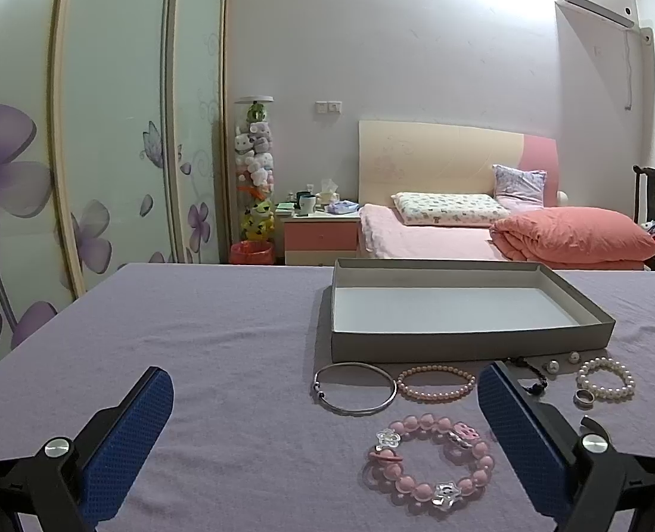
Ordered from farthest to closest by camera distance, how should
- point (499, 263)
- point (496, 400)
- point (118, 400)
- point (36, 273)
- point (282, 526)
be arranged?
point (36, 273), point (499, 263), point (118, 400), point (282, 526), point (496, 400)

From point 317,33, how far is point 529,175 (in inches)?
67.63

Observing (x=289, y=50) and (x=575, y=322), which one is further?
(x=289, y=50)

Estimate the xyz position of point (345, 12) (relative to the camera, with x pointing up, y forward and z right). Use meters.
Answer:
(1.685, 2.024, 0.125)

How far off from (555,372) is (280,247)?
2070 millimetres

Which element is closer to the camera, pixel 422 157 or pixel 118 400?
pixel 118 400

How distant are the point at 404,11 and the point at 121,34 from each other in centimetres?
186.6

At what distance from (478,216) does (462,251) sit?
18.47 inches

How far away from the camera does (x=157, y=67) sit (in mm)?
1288

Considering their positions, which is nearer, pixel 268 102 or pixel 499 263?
pixel 499 263

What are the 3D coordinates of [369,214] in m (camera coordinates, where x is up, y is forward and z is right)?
(0.309, 2.176, 0.249)

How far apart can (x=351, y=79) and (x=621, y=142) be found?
91.86 inches

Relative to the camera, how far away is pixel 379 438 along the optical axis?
24.8 cm

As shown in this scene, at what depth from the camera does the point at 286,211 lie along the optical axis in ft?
7.091

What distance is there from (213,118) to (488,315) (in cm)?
211.1

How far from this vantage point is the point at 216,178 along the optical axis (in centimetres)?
217.7

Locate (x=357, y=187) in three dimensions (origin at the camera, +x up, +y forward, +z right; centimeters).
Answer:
(52.6, 242.4, 20.3)

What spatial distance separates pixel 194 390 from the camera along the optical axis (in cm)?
29.7

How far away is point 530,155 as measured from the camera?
7.375ft

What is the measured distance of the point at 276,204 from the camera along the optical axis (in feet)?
7.989

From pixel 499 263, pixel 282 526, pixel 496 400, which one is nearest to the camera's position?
pixel 496 400

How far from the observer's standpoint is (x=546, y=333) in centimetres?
32.2

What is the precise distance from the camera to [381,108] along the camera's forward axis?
88.50 inches
